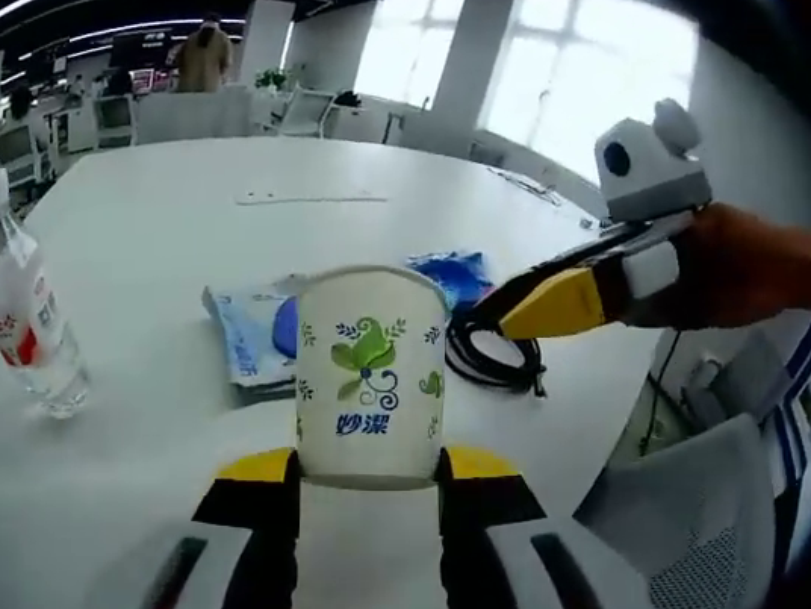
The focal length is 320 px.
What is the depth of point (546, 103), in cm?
193.6
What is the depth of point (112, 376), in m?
0.189
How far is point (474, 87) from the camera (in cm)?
238.5
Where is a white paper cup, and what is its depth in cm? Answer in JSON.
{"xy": [371, 373], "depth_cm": 10.1}
